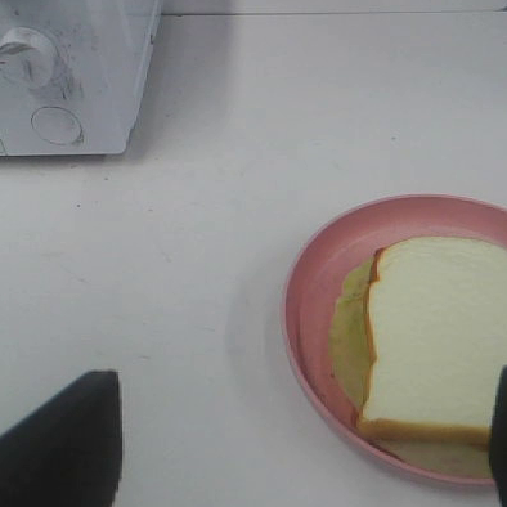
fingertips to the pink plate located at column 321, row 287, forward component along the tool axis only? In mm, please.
About 292 mm
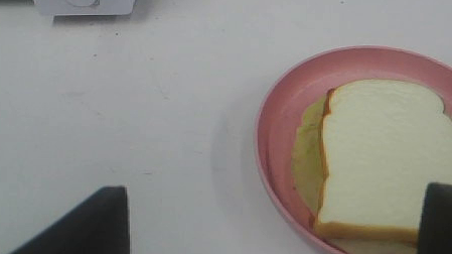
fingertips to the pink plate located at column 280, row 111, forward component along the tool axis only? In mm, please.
About 296 mm
